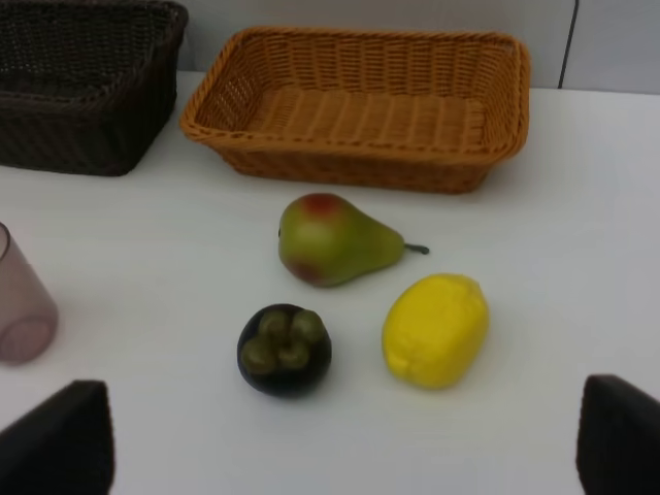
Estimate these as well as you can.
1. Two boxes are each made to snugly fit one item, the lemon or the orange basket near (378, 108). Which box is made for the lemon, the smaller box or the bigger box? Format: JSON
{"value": "the smaller box"}
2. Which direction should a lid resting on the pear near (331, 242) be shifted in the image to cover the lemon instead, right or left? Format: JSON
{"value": "right"}
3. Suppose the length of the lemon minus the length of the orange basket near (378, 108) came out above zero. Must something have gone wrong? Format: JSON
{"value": "yes"}
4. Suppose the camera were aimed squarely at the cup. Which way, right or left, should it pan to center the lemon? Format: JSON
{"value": "right"}
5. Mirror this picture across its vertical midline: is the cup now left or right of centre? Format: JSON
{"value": "right"}
